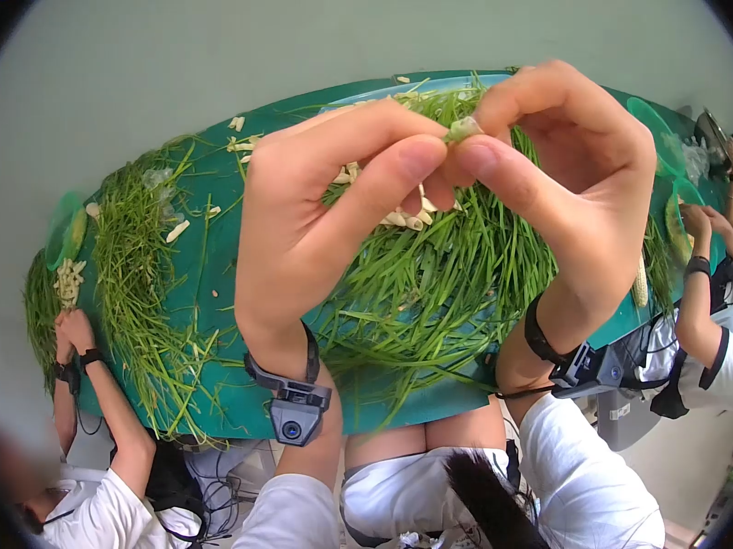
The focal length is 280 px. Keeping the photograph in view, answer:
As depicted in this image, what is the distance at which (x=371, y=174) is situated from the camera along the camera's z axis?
0.087 meters

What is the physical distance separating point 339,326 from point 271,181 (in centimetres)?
29.6

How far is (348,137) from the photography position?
8.1 cm

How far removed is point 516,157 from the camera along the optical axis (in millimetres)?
76

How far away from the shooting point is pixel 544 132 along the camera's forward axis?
102 mm

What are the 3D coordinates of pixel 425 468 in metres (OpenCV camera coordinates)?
(0.104, 0.349, 0.408)

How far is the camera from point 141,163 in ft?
1.556

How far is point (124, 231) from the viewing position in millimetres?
379

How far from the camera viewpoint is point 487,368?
1.086 ft

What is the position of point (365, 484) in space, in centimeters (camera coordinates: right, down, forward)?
(-0.3, 37.3, 39.5)

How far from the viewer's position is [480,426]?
0.451 m

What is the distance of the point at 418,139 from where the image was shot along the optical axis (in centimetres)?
8.1

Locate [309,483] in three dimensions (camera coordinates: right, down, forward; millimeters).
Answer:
(-52, 189, 197)
